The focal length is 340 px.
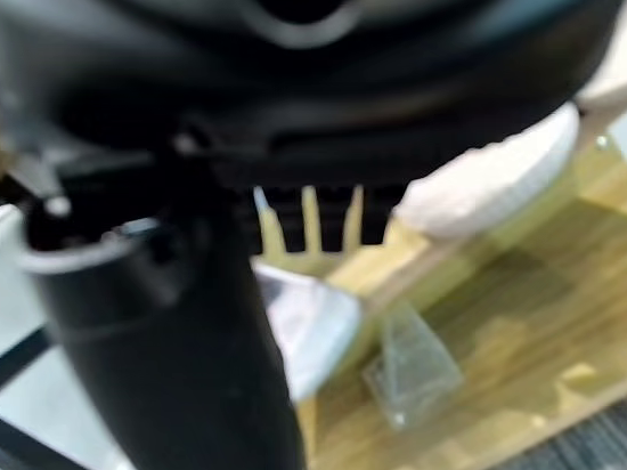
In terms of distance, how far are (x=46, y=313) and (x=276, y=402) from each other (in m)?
0.041

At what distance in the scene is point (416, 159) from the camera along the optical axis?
0.059 m

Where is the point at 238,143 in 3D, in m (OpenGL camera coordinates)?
(-0.012, 0.014, -0.055)

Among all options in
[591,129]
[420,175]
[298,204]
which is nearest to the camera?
[420,175]

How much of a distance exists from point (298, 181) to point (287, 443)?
54 millimetres

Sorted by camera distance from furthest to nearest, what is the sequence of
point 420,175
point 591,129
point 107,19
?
point 591,129
point 420,175
point 107,19

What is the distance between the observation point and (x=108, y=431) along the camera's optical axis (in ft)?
0.198

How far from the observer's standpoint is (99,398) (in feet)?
0.185

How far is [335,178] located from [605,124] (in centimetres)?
17.6

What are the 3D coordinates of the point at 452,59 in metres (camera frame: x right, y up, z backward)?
(0.018, 0.023, -0.045)

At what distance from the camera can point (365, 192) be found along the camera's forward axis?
0.105 m

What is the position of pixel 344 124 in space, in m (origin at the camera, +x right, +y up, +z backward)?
(0.005, 0.016, -0.051)

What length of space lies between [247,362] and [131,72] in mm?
47

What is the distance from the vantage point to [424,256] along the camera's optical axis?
0.211m

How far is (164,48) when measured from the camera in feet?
0.144

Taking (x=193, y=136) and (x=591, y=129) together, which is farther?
(x=591, y=129)

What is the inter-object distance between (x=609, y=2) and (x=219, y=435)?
9.0cm

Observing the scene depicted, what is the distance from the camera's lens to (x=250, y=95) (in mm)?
48

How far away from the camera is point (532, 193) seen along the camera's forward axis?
0.152 m

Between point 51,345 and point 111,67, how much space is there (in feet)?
1.328

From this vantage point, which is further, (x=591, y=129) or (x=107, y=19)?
(x=591, y=129)

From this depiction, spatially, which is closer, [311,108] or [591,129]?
[311,108]

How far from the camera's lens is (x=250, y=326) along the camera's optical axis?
0.060 meters
